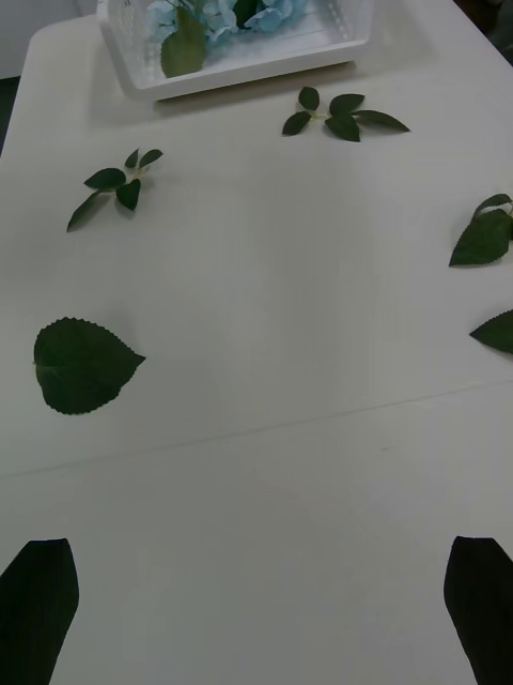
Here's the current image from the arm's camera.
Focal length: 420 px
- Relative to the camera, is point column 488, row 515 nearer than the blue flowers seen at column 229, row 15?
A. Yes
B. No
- A. Yes
